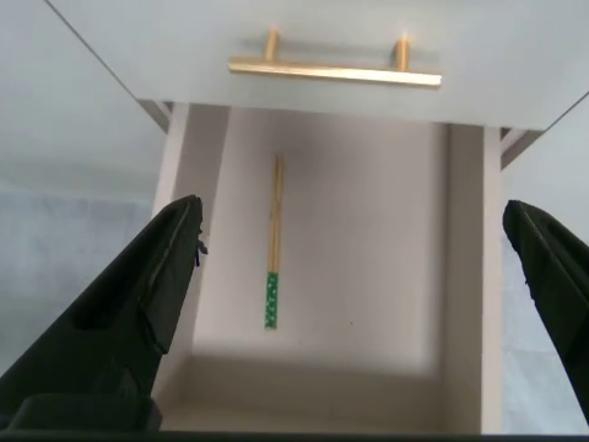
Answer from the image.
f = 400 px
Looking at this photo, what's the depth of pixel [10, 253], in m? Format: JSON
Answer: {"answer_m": 1.007}
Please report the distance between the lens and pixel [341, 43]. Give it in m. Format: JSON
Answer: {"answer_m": 0.304}
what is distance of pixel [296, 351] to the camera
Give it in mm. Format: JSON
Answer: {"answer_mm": 501}
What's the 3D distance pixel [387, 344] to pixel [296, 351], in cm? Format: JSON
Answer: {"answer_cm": 11.3}
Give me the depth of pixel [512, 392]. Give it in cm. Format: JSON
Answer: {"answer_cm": 80.9}
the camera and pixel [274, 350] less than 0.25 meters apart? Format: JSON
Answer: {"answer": false}
